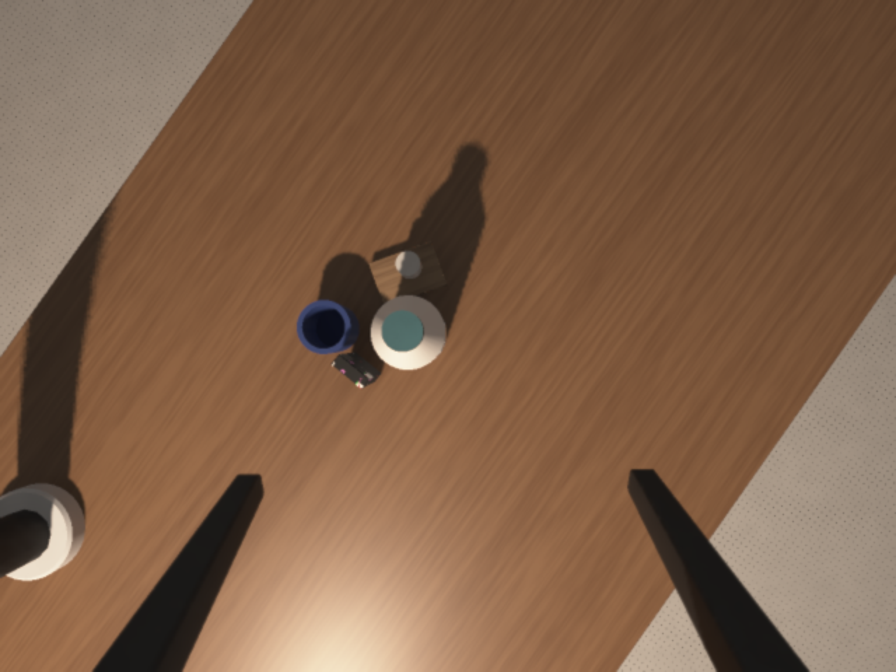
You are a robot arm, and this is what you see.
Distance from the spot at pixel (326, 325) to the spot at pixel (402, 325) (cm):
17
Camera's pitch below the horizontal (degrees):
89
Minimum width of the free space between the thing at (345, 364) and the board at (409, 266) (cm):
5
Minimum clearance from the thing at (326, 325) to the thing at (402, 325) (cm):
3
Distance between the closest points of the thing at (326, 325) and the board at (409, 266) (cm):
3
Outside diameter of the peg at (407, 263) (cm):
2
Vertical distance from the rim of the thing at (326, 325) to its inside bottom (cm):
4
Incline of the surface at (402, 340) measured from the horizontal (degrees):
0
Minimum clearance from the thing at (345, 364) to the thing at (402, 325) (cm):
2
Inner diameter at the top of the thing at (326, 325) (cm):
4
